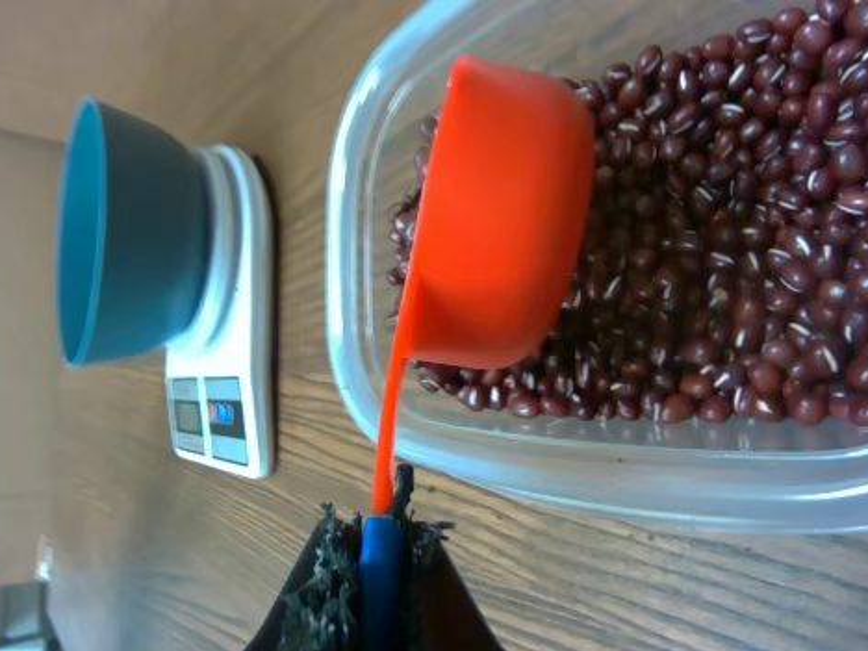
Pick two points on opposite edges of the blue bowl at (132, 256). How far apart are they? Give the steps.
True size ≈ 13.7 cm
Opposite edges: (128, 355), (139, 120)
Size in the image = √((139 - 128)² + (355 - 120)²) = 235 px
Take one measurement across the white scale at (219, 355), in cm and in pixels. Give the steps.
True size ≈ 21.1 cm
Opposite edges: (219, 147), (219, 468)
Size in the image = 468 - 147 = 321 px
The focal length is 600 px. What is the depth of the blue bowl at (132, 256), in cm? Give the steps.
Depth = focal length · true size / size in the image = 600 · 13.7 / 235 = 35.0 cm
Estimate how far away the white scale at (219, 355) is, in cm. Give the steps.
Depth = focal length · true size / size in the image = 600 · 21.1 / 321 = 39.4 cm
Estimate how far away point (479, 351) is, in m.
0.109
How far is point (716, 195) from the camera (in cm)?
13.5
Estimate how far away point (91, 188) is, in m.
0.435
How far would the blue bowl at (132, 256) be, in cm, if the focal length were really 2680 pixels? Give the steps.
Depth = focal length · true size / size in the image = 2680 · 13.7 / 235 = 156.2 cm
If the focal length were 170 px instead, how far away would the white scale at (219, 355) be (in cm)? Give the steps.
Depth = focal length · true size / size in the image = 170 · 21.1 / 321 = 11.2 cm
